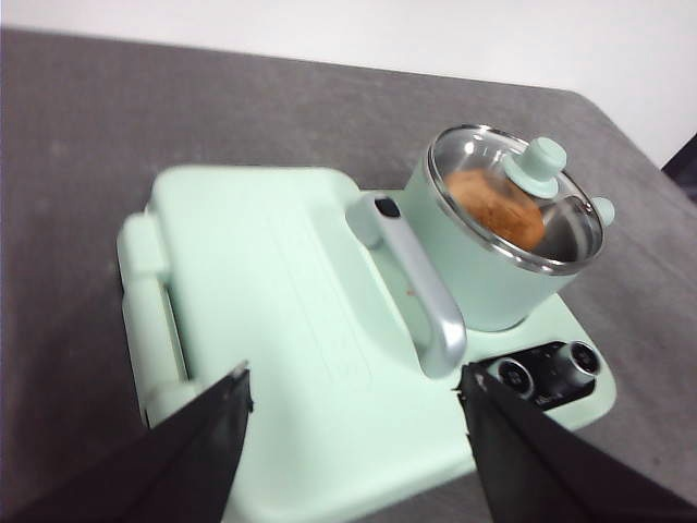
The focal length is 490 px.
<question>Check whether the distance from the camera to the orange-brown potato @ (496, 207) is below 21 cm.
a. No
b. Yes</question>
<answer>a</answer>
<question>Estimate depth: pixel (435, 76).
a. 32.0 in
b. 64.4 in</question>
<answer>a</answer>
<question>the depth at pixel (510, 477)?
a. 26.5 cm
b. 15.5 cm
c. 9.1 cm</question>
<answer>c</answer>
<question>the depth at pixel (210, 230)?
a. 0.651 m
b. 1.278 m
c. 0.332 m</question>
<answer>c</answer>
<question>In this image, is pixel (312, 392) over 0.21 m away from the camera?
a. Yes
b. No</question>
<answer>a</answer>
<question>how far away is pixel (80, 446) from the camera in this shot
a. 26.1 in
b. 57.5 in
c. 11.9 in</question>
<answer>c</answer>
